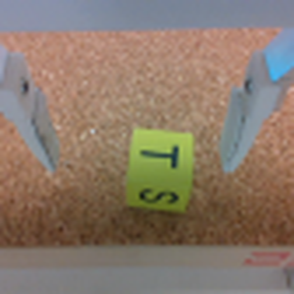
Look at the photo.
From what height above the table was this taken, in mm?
204
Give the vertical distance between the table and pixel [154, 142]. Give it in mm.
35
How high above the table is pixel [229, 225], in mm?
0
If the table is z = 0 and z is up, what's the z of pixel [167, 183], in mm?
32
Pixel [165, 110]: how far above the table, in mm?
0
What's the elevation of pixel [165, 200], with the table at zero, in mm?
15
